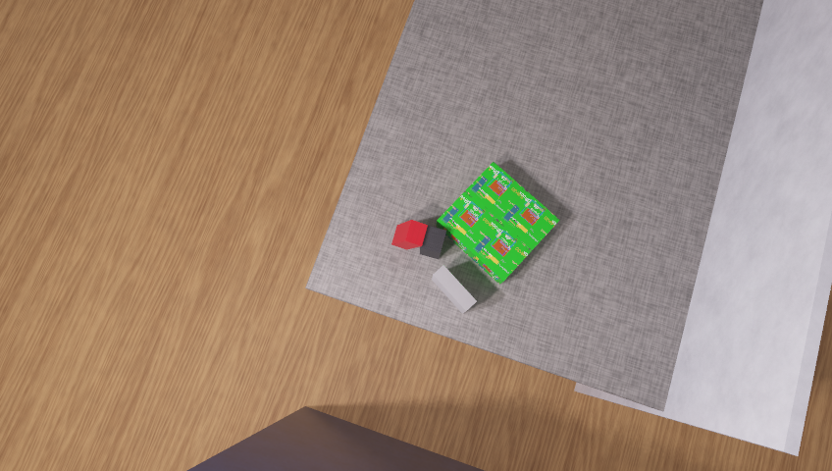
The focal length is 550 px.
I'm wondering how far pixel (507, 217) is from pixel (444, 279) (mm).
194
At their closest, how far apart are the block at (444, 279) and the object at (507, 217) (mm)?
64
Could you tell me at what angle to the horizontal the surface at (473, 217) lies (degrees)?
0
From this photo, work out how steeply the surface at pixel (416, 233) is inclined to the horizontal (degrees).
20
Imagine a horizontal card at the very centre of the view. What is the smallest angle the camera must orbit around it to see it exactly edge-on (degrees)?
79
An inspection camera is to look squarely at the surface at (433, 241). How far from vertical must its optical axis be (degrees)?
0
